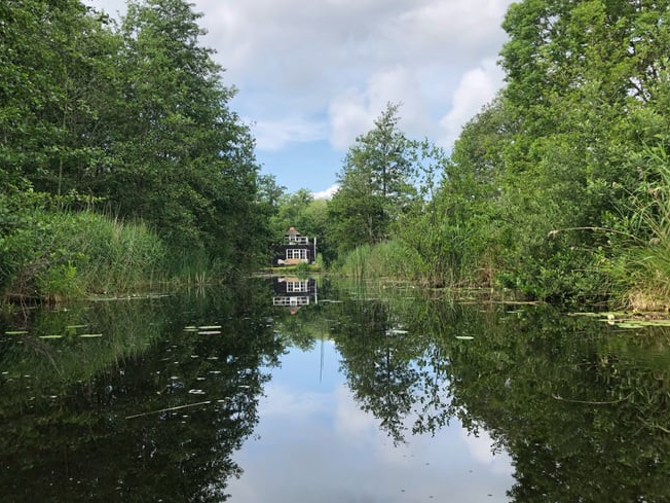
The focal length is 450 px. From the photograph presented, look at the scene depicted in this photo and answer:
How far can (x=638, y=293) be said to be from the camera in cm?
588

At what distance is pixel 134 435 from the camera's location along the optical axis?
2204mm

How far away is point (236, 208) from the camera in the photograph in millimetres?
23093

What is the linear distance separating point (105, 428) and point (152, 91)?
1613cm

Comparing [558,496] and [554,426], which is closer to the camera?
[558,496]

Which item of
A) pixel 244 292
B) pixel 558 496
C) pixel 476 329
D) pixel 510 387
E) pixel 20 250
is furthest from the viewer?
pixel 244 292

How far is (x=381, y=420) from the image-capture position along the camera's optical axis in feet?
8.59

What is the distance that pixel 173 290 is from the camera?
1436cm

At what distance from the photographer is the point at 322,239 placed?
6924cm

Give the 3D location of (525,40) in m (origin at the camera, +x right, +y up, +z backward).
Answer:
(8.29, 9.16, -19.65)

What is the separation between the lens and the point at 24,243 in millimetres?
5865

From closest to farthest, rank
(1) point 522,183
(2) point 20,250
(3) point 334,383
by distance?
1. (3) point 334,383
2. (2) point 20,250
3. (1) point 522,183

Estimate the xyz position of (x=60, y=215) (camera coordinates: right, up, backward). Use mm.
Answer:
(-5206, 680, -8530)

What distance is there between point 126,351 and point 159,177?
13.3 m

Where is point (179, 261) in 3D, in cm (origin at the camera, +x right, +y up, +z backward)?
(-598, -40, -1731)

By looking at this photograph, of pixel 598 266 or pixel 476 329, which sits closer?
pixel 476 329

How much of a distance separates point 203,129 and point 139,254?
1014 centimetres

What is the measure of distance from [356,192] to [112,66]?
20.9m

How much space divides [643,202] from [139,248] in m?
11.0

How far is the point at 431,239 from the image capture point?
38.1ft

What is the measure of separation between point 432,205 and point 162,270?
982cm

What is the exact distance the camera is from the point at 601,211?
6.57 metres

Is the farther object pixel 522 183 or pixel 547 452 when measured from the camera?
pixel 522 183
